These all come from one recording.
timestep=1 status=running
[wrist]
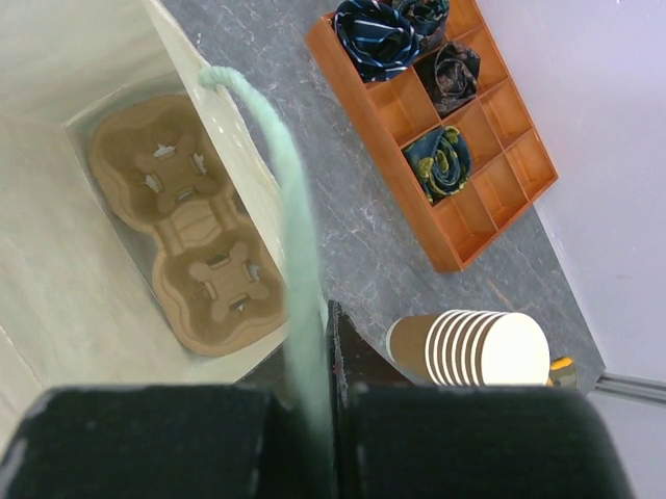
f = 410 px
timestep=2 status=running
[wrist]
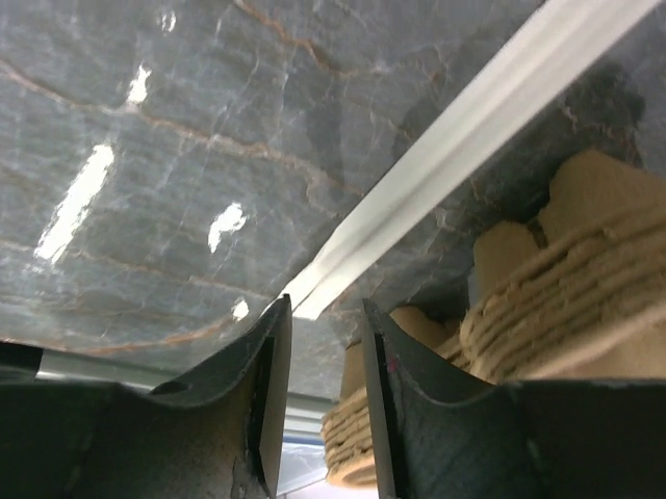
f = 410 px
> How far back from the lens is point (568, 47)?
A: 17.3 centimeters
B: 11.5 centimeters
B
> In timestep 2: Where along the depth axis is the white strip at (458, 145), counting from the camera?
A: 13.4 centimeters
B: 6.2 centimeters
A
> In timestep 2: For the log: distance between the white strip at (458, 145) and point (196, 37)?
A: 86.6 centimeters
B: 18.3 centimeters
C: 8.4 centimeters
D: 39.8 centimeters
C
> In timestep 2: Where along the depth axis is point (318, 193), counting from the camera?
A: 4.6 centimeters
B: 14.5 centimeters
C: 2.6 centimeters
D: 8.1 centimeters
B
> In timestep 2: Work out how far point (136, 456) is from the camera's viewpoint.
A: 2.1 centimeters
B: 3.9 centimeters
B
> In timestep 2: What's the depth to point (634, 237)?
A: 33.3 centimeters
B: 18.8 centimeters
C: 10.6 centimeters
C
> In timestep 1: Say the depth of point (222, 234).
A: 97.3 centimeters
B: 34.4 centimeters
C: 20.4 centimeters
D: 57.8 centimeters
B
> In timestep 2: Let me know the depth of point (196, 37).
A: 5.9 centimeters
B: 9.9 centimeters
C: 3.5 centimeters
B
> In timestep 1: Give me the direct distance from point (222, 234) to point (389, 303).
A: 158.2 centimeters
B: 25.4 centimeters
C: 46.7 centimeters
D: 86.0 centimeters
B
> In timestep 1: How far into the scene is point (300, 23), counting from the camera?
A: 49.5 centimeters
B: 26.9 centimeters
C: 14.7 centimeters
A
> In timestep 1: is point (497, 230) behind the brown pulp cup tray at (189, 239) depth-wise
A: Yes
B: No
A
